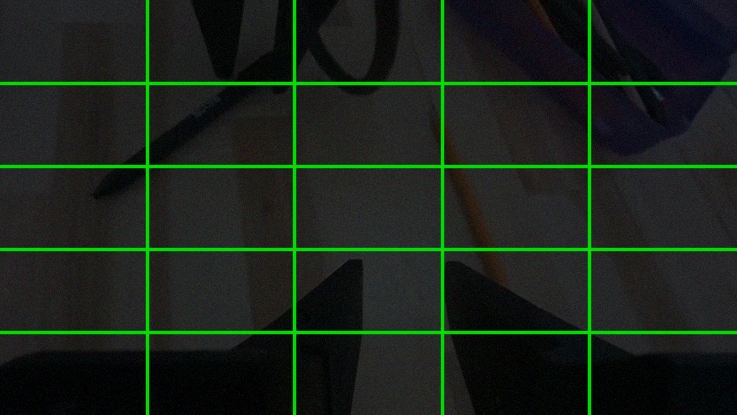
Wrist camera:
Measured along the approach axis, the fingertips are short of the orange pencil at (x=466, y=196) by 4.9 inches.
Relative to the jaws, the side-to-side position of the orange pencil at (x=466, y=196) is 1.9 inches to the right.
